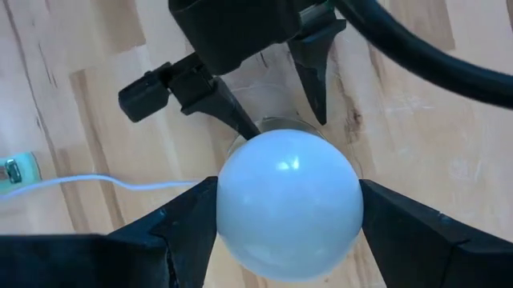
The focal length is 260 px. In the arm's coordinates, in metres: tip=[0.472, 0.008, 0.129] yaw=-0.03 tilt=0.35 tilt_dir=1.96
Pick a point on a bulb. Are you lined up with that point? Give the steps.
Bulb: pixel (287, 204)
Spot straight below the gripper: (282, 191)
Error right in the image ≈ 0.003 m
Error up in the image ≈ 0.000 m
Image right, in the arm's axes = (cos(yaw), sin(yaw)) = (cos(-0.03), sin(-0.03)) = (1.000, -0.030)
Image up, in the arm's axes = (-sin(yaw), cos(yaw)) = (0.030, 1.000)
Move = error right × image right + error up × image up = 0.003 × (1.000, -0.030) + 0.000 × (0.030, 1.000) = (0.003, 0.000) m
Goal = tip + move = (0.472, 0.008) + (0.003, 0.000) = (0.475, 0.008) m
Distance to move = √(0.003² + 0.000²) = 0.003 m
Lined up (within 0.02 m)? 0.003 < 0.02, so yes
